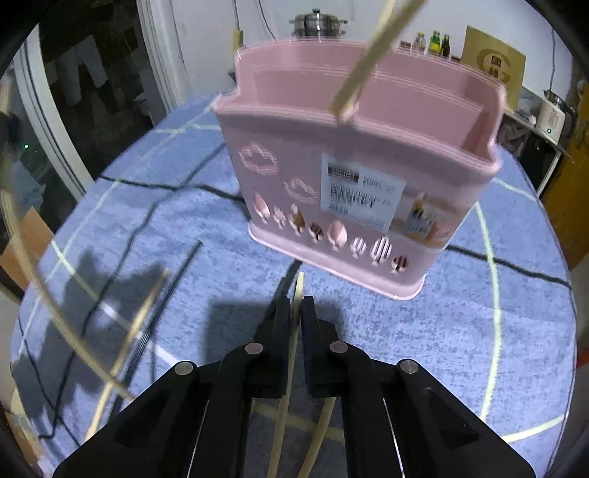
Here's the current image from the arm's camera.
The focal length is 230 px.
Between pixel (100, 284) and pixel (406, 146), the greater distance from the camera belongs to pixel (100, 284).
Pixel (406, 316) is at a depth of 13.2 centimeters.
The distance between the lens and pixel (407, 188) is 8.3 centimeters.
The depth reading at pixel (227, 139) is 11.5 centimeters.
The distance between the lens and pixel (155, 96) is 118.7 centimeters.
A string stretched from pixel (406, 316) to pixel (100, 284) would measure 27.3 centimeters.
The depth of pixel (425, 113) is 8.7 centimeters.
